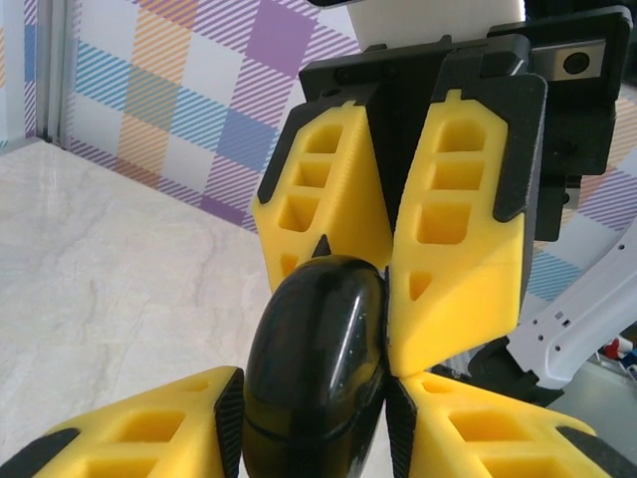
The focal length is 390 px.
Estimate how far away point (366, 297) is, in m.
0.075
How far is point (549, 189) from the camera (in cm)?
12.3
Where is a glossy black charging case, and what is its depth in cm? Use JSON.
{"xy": [317, 329], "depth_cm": 6.9}
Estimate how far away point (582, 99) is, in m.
0.112
